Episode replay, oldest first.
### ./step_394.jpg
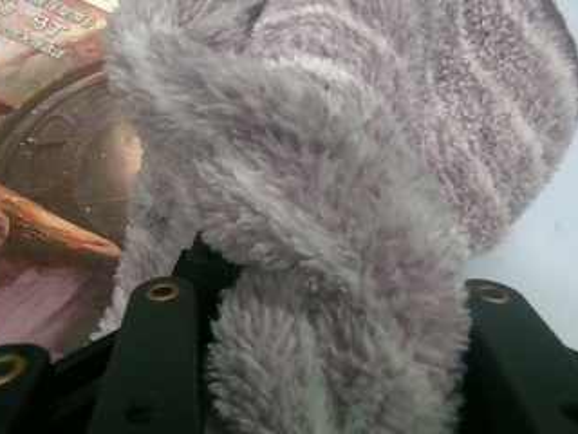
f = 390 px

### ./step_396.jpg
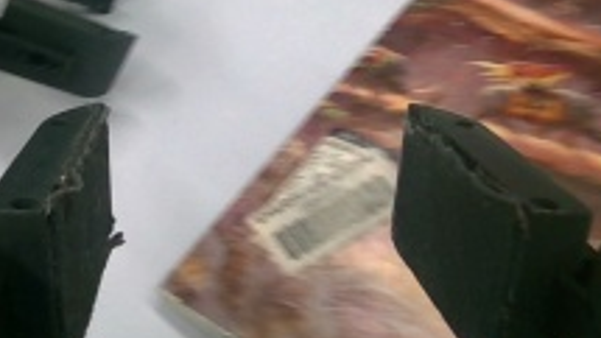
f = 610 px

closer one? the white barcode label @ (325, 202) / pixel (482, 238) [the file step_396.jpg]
Of the white barcode label @ (325, 202) and pixel (482, 238), the one in front from the camera's view is pixel (482, 238).

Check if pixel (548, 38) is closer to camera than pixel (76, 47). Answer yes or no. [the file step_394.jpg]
Yes.

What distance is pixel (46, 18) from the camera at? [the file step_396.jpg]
Pixel (46, 18) appears at a camera distance of 163 mm.

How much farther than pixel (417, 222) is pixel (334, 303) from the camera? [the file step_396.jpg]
The depth of pixel (334, 303) exceeds that of pixel (417, 222) by 40 mm.

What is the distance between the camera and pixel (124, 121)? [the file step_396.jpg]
Pixel (124, 121) lies at roughly 190 mm from the camera.

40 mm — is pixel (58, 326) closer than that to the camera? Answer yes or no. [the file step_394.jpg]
No.

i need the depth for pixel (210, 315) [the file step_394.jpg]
The depth of pixel (210, 315) is 73 mm.

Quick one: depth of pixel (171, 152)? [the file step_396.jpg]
Measured from the camera, pixel (171, 152) is 181 mm away.

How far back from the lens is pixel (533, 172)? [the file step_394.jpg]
Seen from the camera, pixel (533, 172) lies at a depth of 94 mm.

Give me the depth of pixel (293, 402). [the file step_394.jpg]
Looking through the camera, pixel (293, 402) is about 57 mm away.

